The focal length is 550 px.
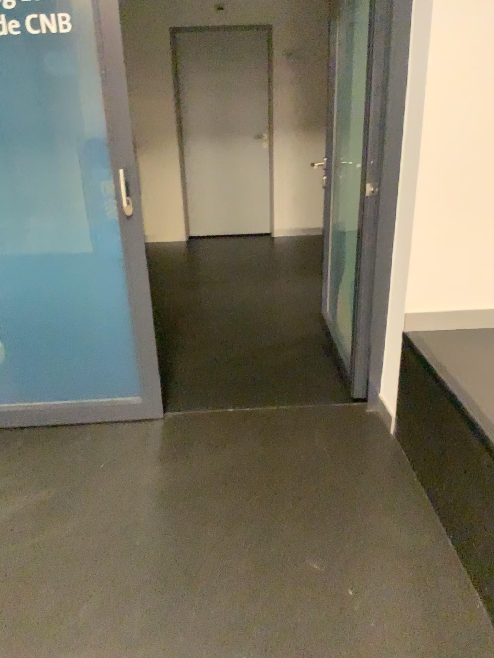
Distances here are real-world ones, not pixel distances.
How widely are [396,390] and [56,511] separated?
54.5 inches

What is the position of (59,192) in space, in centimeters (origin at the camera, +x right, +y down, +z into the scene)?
(-74, -51, 218)

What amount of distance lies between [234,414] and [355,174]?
1.43 meters

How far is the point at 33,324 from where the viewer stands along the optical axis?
2.43m

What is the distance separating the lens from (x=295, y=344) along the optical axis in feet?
11.0

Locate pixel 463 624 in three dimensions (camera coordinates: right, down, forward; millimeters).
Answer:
(608, 848, 1541)

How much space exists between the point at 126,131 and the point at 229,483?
1.39 meters

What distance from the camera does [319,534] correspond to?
1857mm

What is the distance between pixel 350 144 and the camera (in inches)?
115

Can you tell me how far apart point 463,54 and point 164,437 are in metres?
1.86

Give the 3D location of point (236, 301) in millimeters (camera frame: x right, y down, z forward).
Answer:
(-69, -157, 4109)

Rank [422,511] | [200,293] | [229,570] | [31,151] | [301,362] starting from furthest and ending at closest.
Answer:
[200,293], [301,362], [31,151], [422,511], [229,570]

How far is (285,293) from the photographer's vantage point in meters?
4.26

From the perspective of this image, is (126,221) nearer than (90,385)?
Yes

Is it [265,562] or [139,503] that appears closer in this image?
[265,562]

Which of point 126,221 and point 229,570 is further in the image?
point 126,221

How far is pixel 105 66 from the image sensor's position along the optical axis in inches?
76.7

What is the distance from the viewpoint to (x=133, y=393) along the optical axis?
2.54 meters

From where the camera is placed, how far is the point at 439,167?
1.97 metres

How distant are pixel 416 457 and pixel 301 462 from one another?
1.47ft

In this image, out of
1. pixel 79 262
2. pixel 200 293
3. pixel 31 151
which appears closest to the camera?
pixel 31 151

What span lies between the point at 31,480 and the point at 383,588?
4.50 feet

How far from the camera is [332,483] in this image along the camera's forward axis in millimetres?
2098
